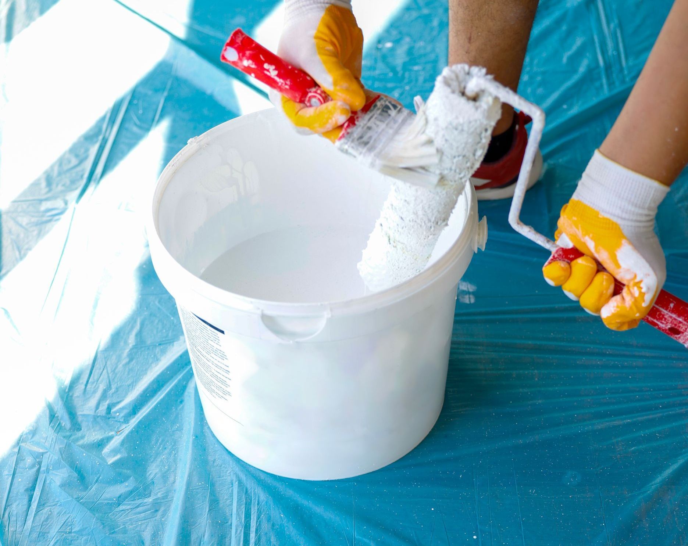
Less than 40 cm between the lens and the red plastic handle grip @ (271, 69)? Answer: No.
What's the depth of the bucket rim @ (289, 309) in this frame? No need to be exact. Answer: Approx. 86 cm.
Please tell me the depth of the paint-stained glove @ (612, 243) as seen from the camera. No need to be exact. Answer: Approx. 90 cm.
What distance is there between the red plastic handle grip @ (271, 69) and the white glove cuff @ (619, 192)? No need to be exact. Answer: Approx. 33 cm.
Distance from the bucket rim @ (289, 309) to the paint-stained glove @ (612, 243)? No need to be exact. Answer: Approx. 30 cm.
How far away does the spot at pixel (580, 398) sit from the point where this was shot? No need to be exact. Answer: Approx. 109 cm.
